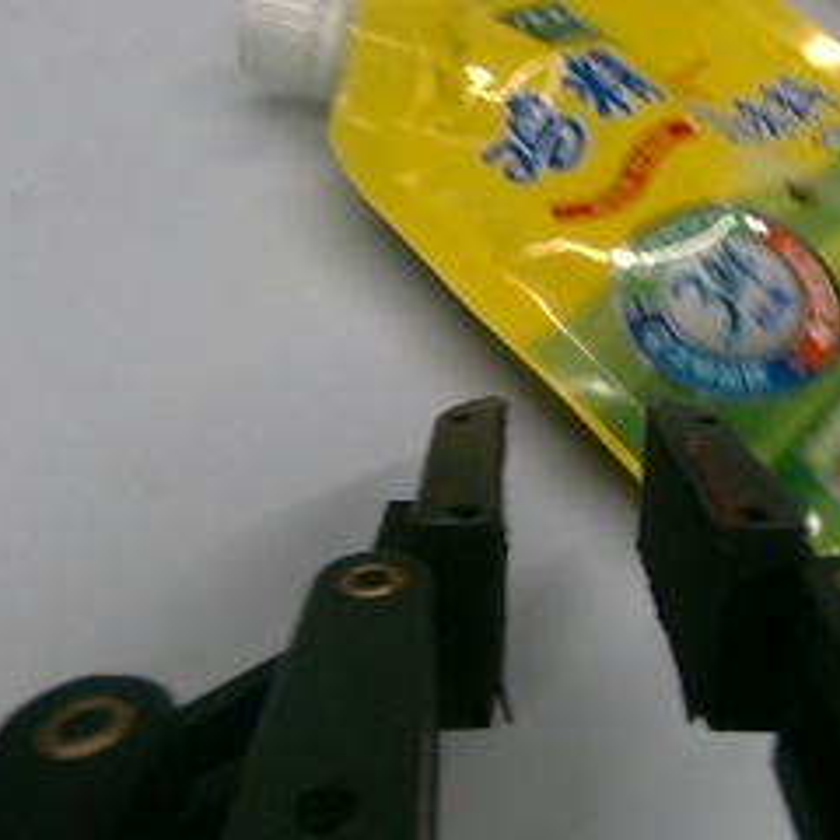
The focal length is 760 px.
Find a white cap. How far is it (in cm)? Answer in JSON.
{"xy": [292, 40], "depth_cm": 16.7}
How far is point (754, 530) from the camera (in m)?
0.07
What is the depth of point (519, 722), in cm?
11.5
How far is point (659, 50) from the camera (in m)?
0.18
